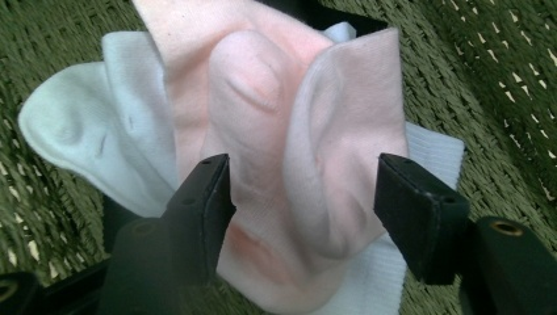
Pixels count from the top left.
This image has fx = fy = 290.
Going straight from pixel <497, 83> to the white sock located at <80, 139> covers 23.2 cm.
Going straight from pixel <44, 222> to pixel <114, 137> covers 5.0 cm.
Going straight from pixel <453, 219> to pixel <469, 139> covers 13.0 cm.
